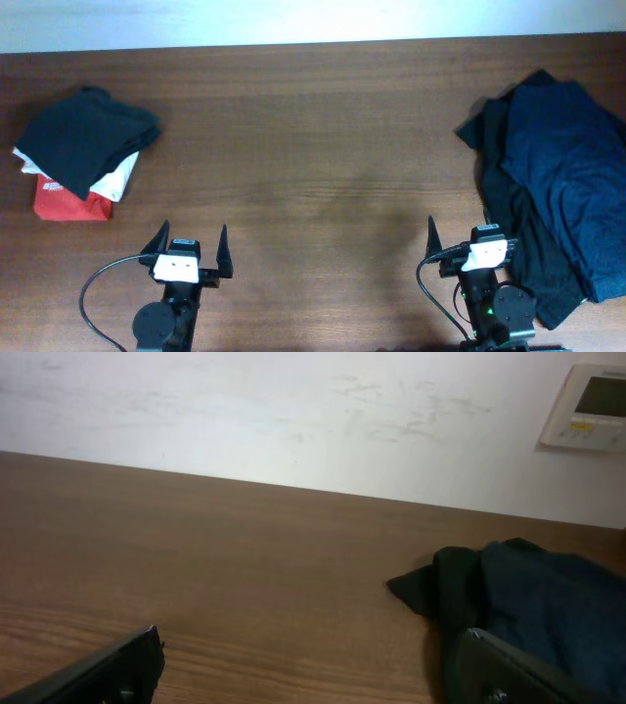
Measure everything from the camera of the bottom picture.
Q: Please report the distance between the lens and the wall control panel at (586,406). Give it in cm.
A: The wall control panel at (586,406) sits about 47.4 cm away.
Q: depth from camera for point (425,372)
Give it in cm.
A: About 51.0 cm.
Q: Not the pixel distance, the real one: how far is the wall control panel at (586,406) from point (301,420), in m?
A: Estimated: 0.441 m.
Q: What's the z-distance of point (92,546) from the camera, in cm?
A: 40.3 cm or so.
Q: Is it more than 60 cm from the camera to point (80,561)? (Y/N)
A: N
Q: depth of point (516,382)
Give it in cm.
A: It's roughly 50.0 cm from the lens.
